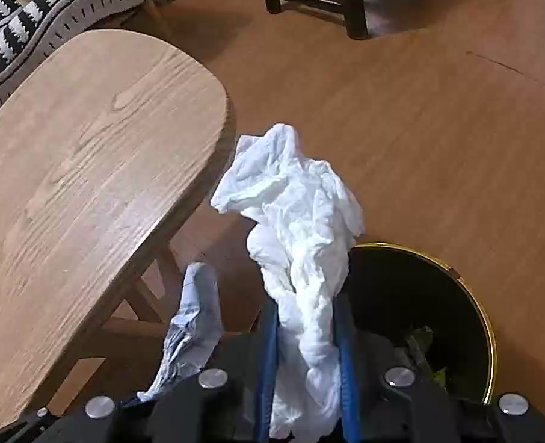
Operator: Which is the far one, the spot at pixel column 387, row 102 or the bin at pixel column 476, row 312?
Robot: The spot at pixel column 387, row 102.
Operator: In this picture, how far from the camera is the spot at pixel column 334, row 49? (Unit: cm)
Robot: 93.1 centimeters.
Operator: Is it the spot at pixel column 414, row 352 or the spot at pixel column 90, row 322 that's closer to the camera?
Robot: The spot at pixel column 90, row 322.
